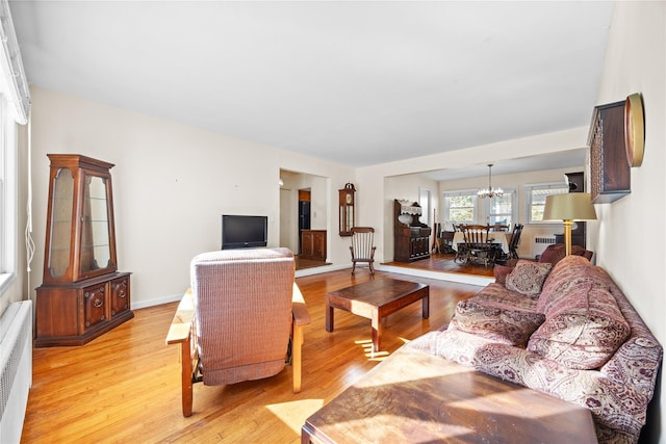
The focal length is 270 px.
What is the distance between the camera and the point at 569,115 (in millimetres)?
3424

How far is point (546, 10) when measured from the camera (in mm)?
1762

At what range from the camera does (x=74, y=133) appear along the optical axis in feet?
9.79

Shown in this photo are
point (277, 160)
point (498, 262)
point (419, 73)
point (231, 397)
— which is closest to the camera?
point (231, 397)

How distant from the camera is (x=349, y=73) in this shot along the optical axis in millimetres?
2502

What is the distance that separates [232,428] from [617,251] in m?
2.63

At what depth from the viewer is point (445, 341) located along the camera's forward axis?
1.18 metres

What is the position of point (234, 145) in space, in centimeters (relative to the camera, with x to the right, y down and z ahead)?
(-163, -128, 440)

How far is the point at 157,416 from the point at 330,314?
1.55m

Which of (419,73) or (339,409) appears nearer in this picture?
(339,409)

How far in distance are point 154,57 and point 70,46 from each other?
0.61 meters

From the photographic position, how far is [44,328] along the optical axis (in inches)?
94.0

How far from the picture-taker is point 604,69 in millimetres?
2307

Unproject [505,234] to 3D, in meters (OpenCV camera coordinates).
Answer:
(4.03, 0.29, 6.21)

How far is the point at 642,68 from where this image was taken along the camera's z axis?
114 centimetres

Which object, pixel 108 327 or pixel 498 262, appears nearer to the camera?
pixel 108 327

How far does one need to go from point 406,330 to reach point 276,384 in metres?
1.49

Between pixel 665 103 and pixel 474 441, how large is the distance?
1.21 metres

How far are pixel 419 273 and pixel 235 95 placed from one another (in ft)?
15.3

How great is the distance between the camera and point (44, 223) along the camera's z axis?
110 inches

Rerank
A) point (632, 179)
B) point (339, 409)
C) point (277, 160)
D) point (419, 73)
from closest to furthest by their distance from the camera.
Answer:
point (339, 409) < point (632, 179) < point (419, 73) < point (277, 160)

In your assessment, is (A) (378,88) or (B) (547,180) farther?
(B) (547,180)

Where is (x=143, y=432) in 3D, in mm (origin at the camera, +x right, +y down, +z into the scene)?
(-1030, 1140, 1439)
